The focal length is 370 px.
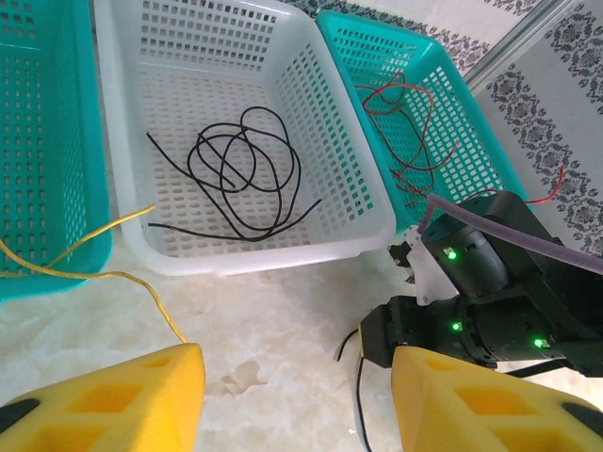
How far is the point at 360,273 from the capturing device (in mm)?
476

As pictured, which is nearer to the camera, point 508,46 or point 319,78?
point 319,78

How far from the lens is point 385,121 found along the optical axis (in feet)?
2.082

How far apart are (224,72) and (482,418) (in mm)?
532

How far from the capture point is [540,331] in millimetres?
245

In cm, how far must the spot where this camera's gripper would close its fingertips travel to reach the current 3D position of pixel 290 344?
31.4

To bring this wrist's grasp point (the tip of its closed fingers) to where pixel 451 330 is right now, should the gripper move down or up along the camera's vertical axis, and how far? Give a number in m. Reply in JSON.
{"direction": "down", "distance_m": 0.049}

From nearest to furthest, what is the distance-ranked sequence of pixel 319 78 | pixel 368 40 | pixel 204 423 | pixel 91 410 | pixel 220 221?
pixel 91 410, pixel 204 423, pixel 220 221, pixel 319 78, pixel 368 40

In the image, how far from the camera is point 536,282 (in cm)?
23.0

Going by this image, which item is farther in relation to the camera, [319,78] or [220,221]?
[319,78]

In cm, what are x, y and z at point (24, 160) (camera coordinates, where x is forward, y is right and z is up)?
(35.4, -26.1, 6.6)

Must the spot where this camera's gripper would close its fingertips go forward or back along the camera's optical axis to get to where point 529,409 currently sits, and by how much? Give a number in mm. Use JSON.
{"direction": "back", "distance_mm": 30}

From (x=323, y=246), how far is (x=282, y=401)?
16.2 cm

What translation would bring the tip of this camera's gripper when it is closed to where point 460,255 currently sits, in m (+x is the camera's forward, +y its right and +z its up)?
(0.160, 0.113, 0.016)

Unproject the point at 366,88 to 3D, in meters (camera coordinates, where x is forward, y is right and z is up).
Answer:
(0.642, 0.123, 0.244)

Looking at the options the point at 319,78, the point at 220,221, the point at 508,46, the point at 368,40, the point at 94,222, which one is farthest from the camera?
the point at 508,46

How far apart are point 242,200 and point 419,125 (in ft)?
1.257

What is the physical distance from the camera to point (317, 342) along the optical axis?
40.9 cm

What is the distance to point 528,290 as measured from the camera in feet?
0.780

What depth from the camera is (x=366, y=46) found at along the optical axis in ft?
1.915

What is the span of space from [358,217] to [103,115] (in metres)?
0.271

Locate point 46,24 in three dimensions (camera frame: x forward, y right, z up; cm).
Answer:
(39.1, -26.5, 21.9)

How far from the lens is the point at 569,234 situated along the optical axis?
68.4 cm

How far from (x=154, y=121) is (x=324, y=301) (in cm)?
29.1

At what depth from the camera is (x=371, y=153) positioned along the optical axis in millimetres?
418

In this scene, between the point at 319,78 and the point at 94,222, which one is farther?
the point at 319,78

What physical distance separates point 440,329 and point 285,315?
16.3cm
